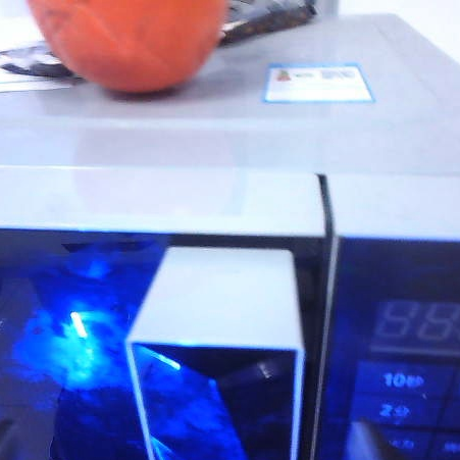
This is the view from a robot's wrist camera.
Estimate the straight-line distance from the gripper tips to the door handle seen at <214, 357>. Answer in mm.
Roughly 16mm.
